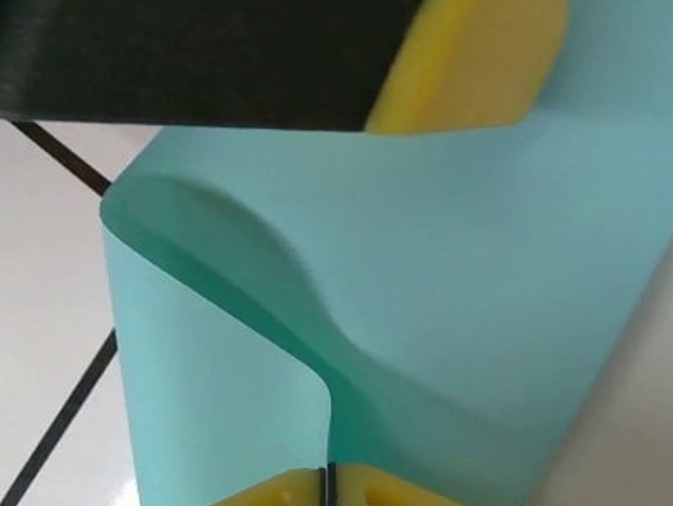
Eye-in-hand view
How far is pixel [609, 209] from where the picture was taken? Report lengths in mm.
Answer:
104 millimetres.
Is pixel [558, 151] nearer to the point the photo was taken from than pixel [389, 38]? Return a boolean.
Answer:
False
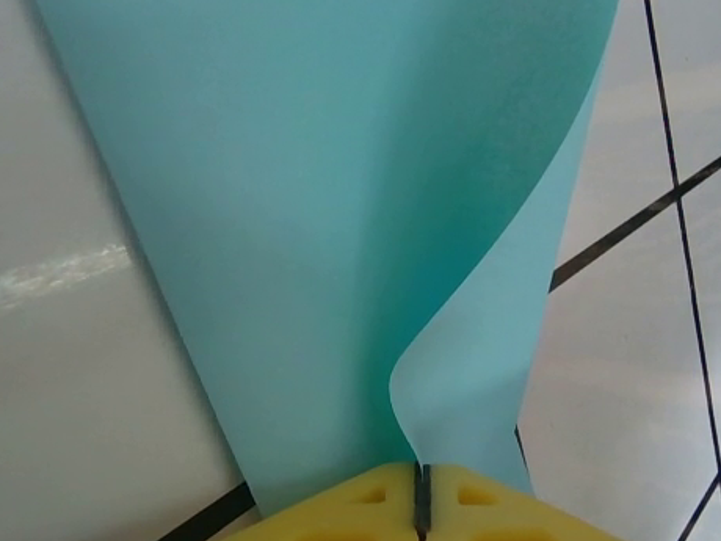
How far is pixel [281, 508] from where the picture was taken? Report lengths in mm.
Answer:
90 millimetres.
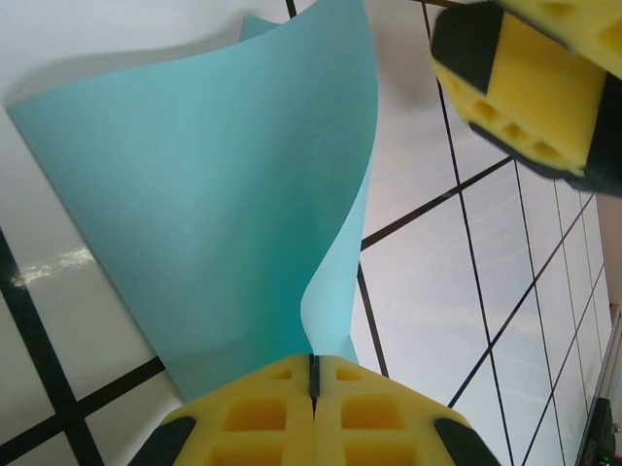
How far is pixel [247, 64] from where the picture was taken? Report lengths in mm.
Answer:
105 millimetres.
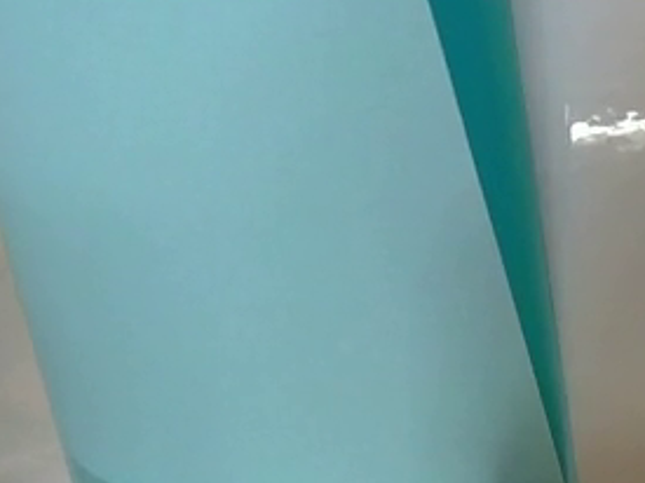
How far is pixel [80, 41] from where the picture was taken? Report lengths in mm.
Answer:
134 millimetres.
